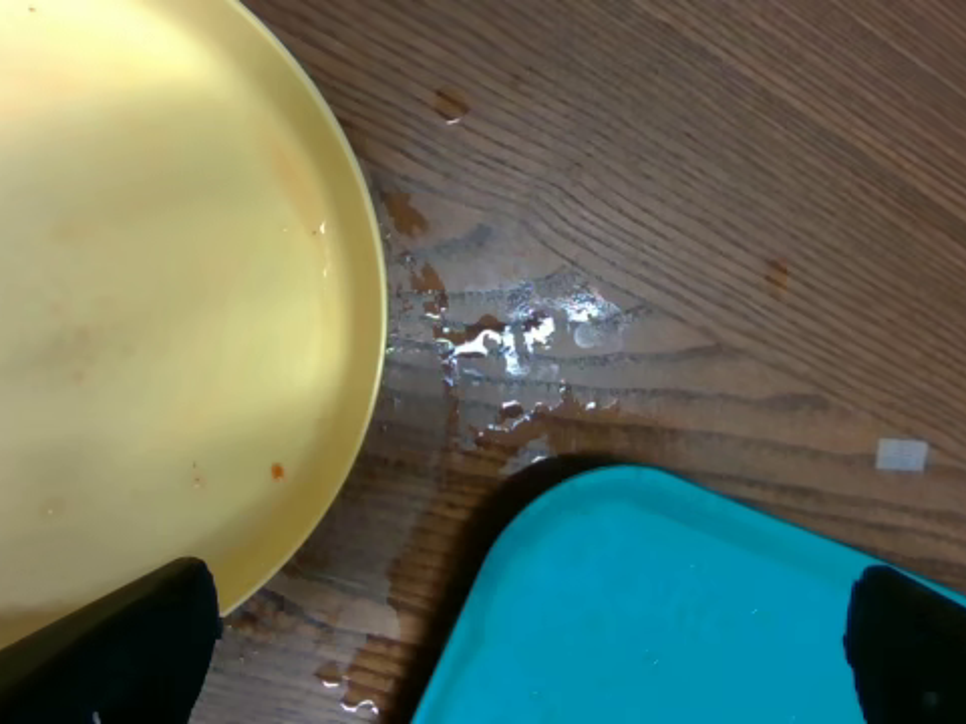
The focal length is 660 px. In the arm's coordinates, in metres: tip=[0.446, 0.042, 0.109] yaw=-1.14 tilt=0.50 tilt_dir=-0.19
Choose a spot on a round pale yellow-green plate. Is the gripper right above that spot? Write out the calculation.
Round pale yellow-green plate: pixel (137, 288)
Spot straight below the gripper: (416, 452)
Offset right in the picture ≈ -0.075 m
Offset up in the picture ≈ 0.049 m
Picture right, in the arm's axes = (cos(yaw), sin(yaw)) = (cos(-1.14), sin(-1.14)) = (0.418, -0.909)
Picture up, in the arm's axes = (-sin(yaw), cos(yaw)) = (0.909, 0.418)
Move = offset right × picture right + offset up × picture up = -0.075 × (0.418, -0.909) + 0.049 × (0.909, 0.418) = (0.013, 0.089) m
New position = tip + move = (0.446, 0.042) + (0.013, 0.089) = (0.459, 0.131) m
Distance to move = √(0.013² + 0.089²) = 0.090 m
Lined up (within 0.02 m)? 0.090 ≥ 0.02, so no
